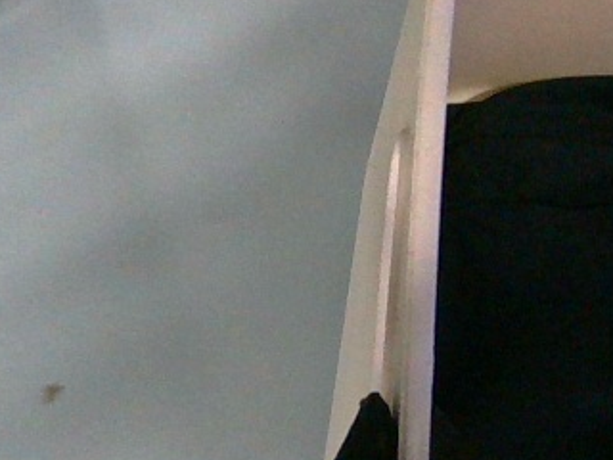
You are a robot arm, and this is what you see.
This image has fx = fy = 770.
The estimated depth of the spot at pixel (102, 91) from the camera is 371 millimetres.
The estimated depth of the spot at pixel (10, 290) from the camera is 352 millimetres.
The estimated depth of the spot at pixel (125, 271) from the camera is 354 millimetres.
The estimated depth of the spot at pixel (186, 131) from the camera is 367 millimetres.
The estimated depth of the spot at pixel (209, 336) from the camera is 348 millimetres.
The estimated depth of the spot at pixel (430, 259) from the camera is 82 millimetres.
